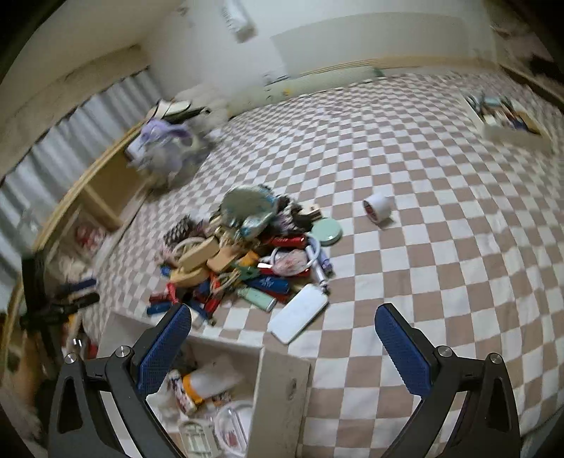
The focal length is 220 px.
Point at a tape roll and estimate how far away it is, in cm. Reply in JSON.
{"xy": [378, 209], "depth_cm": 30.4}
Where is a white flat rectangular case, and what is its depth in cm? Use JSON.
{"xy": [300, 317], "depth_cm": 27.1}
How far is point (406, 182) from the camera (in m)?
0.359
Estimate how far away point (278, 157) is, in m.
0.617
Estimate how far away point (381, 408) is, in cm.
16.3
